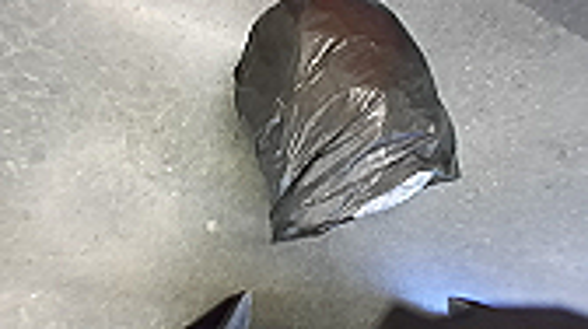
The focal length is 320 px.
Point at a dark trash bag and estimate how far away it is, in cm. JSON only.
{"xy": [351, 106], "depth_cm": 33.9}
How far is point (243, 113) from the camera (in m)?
0.414
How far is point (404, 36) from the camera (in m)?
0.401
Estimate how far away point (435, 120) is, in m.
0.362
